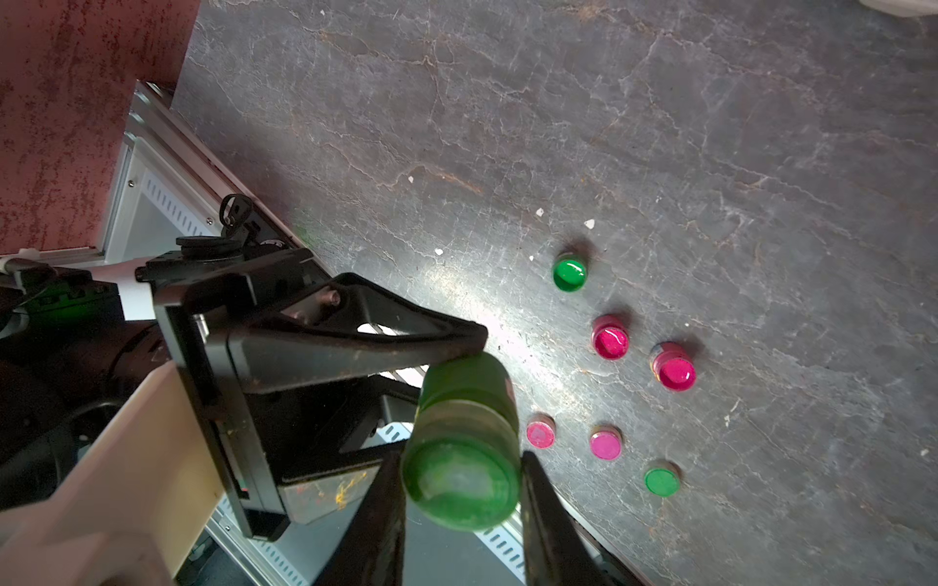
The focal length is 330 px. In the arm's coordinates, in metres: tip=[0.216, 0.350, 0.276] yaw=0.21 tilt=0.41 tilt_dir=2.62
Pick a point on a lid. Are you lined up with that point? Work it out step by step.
Lid: at (541, 433)
Going straight down, the gripper lands at: (465, 474)
Offset right in the picture: about 0.005 m
Offset up in the picture: about -0.151 m (measured parallel to the ground, though from here the point appears above the landing spot)
Picture right, in the arm's axes = (cos(yaw), sin(yaw)) = (cos(0.21), sin(0.21)) = (0.978, 0.208)
Picture up, in the arm's axes = (-sin(yaw), cos(yaw)) = (-0.208, 0.978)
Move = offset right * picture right + offset up * picture up = 0.005 * (0.978, 0.208) + (-0.151) * (-0.208, 0.978) = (0.036, -0.147) m
New position = tip + move = (0.216, 0.350) + (0.036, -0.147) = (0.252, 0.203) m
Length of the move = sqrt(0.036^2 + (-0.147)^2) = 0.151 m
Lined up (within 0.02 m)? 0.151 >= 0.02, so no
